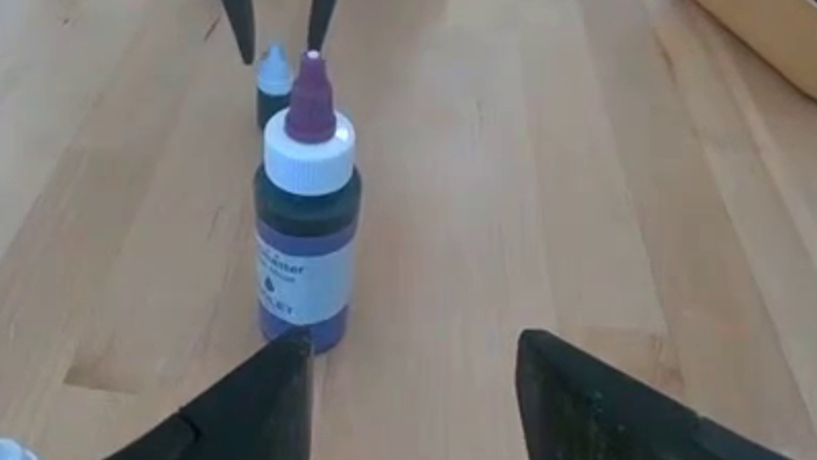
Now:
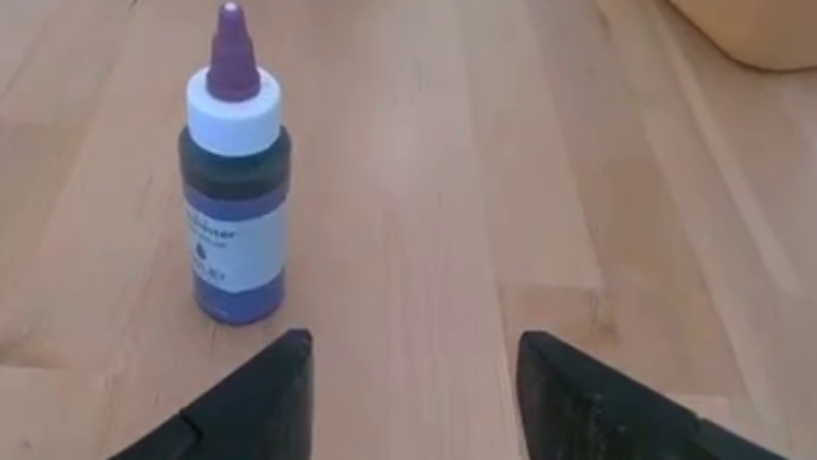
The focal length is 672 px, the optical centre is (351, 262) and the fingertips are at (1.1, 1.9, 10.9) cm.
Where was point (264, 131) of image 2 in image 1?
[337, 172]
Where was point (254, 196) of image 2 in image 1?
[324, 234]
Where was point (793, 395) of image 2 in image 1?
out of view
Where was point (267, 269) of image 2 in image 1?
[332, 303]
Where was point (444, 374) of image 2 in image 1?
[504, 412]
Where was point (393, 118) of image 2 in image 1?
[456, 158]
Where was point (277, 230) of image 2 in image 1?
[344, 266]
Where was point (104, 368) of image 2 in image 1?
[172, 393]
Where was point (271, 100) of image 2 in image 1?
[345, 142]
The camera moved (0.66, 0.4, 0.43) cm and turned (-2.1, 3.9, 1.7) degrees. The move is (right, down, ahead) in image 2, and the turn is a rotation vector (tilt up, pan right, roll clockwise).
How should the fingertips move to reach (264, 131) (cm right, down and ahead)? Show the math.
In image 1: (337, 172)
Lens distortion: small
Without the rotation = (337, 172) rotated by (2.1, -3.9, -1.7) degrees = (288, 148)
Parallax in x = 288 − 264 = 24 px
Pixels from centre = 288 − 351 = -63 px
Depth = (focal length × move right − pixels from centre × move ahead) ÷ parallax = (672 × 0.66 − (-63) × 0.43) ÷ 24 = (443.52 − (-27.09)) ÷ 24 = 470.61 ÷ 24 = 19.6 cm
Right of the camera = (x − centre x) × depth ÷ focal length = (264 − 351) × 19.6 ÷ 672 = -2.5 cm
Down from the camera = (y − centre y) × depth ÷ focal length = (131 − 262) × 19.6 ÷ 672 = -3.8 cm
Offset = (right, down, depth) − fingertips = (-2.5, -3.8, 19.6) − (1.1, 1.9, 10.9) = (-3.6, -5.7, 8.7) cm
Between the fingers? no
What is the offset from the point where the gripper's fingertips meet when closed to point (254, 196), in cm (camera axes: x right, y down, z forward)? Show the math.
In image 1: (324, 234)
Lens distortion: small
Without the rotation = (324, 234) rotated by (2.1, -3.9, -1.7) degrees = (277, 211)
Parallax in x = 277 − 254 = 23 px
Pixels from centre = 277 − 351 = -74 px
Depth = (focal length × move right − pixels from centre × move ahead) ÷ parallax = (672 × 0.66 − (-74) × 0.43) ÷ 23 = (443.52 − (-31.82)) ÷ 23 = 475.34 ÷ 23 = 20.7 cm
Right of the camera = (x − centre x) × depth ÷ focal length = (254 − 351) × 20.7 ÷ 672 = -3.0 cm
Down from the camera = (y − centre y) × depth ÷ focal length = (196 − 262) × 20.7 ÷ 672 = -2.0 cm
Offset = (right, down, depth) − fingertips = (-3.0, -2.0, 20.7) − (1.1, 1.9, 10.9) = (-4.1, -3.9, 9.8) cm
Between the fingers? no
